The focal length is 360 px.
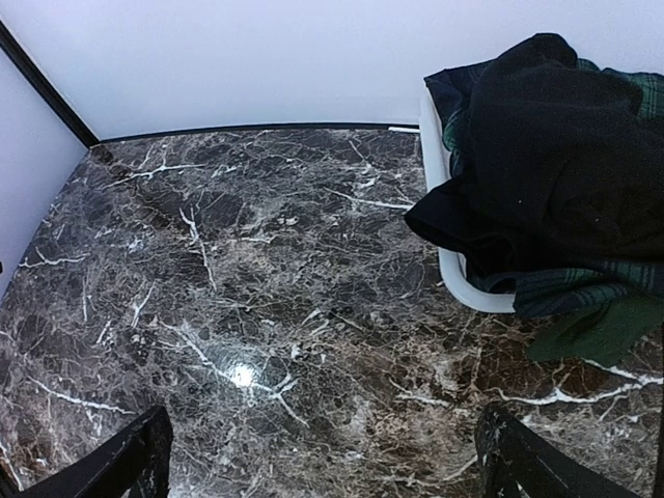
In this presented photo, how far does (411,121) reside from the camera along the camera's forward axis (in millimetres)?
490

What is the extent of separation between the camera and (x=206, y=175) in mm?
532

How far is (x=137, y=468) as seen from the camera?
0.07 m

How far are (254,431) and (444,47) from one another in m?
0.48

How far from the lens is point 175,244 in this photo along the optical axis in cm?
47.4

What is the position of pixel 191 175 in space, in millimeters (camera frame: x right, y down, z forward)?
(-213, -120, 544)

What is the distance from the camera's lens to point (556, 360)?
27.4cm

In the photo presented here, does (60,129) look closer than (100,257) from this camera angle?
No

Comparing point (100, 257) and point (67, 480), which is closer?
point (67, 480)

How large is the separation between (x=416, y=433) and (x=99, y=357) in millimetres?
414

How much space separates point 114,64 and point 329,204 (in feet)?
1.67

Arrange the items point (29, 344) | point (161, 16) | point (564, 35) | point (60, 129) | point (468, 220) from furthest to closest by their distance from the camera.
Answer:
point (60, 129), point (29, 344), point (161, 16), point (564, 35), point (468, 220)

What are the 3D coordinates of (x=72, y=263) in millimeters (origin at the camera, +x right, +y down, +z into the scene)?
(-451, 24, 531)

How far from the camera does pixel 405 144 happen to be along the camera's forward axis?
45.6 cm

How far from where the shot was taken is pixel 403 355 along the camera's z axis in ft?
1.05

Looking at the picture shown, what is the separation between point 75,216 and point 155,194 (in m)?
0.23

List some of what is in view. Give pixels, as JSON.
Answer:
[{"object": "big black cloth", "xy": [540, 125]}]

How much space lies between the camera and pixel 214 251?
447mm
